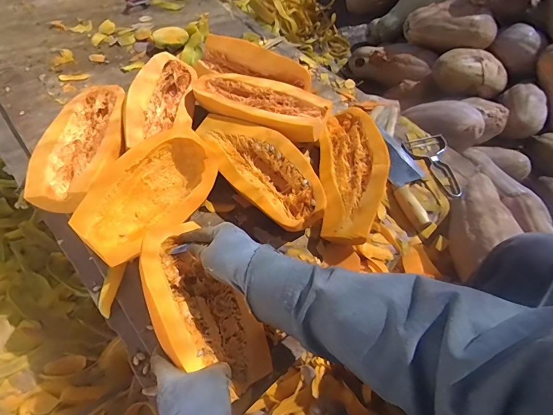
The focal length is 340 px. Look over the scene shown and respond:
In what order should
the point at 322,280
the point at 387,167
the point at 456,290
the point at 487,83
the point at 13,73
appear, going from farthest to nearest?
the point at 487,83
the point at 13,73
the point at 387,167
the point at 322,280
the point at 456,290

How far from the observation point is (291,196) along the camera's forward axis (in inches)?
22.02

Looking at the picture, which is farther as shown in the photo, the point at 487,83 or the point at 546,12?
the point at 487,83

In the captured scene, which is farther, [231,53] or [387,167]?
[231,53]

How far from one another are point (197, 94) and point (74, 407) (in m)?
0.630

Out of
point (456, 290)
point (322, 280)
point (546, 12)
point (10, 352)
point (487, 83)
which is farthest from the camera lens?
point (487, 83)

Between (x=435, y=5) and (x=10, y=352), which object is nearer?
(x=10, y=352)

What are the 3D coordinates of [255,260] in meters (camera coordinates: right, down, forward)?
(-0.024, 0.059, 0.380)

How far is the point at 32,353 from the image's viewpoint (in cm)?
64.3

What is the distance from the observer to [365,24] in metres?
1.304

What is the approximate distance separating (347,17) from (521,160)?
0.891m

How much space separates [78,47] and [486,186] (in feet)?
3.175

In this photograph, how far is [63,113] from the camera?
59.6cm

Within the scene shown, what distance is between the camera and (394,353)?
0.298 metres

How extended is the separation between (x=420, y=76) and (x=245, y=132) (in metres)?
0.694

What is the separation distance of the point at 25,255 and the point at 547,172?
1254 millimetres

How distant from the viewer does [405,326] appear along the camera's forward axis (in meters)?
0.303

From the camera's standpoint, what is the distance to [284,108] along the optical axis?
25.91 inches

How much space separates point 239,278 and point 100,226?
25.3cm

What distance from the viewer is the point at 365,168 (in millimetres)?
599

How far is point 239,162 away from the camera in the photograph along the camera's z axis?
1.956ft

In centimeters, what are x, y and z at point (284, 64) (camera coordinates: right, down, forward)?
(1.5, -28.8, 70.1)

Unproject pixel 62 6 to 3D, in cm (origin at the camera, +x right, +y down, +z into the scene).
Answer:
(-53.0, -49.4, 84.0)
